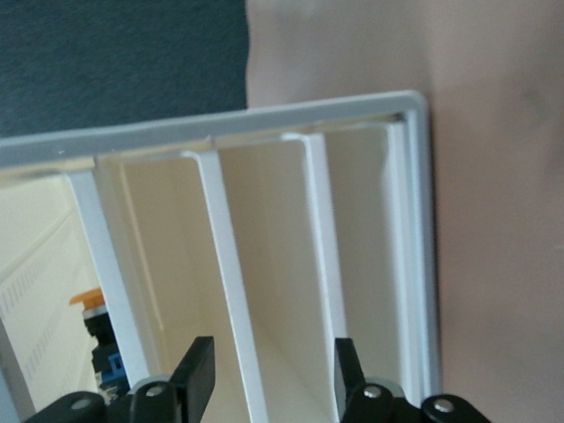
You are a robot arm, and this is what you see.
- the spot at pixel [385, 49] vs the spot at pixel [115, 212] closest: spot at pixel [115, 212]
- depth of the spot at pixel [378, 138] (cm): 28.4
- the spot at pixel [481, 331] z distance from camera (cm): 25.8
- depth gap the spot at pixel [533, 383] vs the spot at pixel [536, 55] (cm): 3.3
